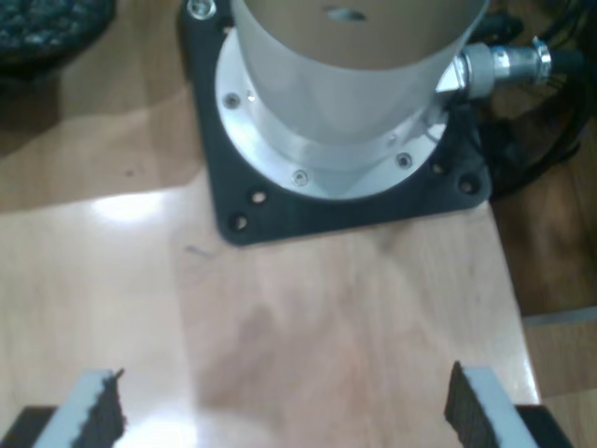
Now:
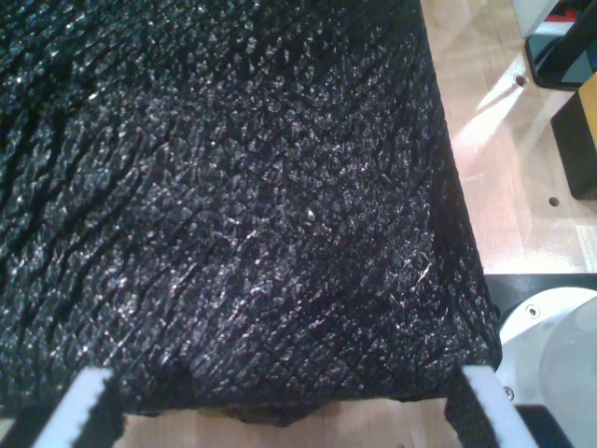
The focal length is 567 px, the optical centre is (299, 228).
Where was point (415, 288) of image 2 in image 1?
out of view
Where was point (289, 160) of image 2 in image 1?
out of view
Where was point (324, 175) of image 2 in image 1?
out of view
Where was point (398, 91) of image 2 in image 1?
out of view
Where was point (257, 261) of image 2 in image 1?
out of view
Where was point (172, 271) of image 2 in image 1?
out of view
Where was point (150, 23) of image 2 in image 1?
out of view
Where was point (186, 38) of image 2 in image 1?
out of view
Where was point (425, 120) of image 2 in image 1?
out of view
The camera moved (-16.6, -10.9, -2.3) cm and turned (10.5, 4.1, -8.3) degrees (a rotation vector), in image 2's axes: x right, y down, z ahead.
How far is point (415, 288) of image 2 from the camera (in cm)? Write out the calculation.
Same point in image 1: out of view, so can't triangulate
Depth ≈ 25.0 cm
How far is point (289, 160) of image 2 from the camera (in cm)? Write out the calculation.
Same point in image 1: out of view, so can't triangulate
Depth ≈ 26.9 cm
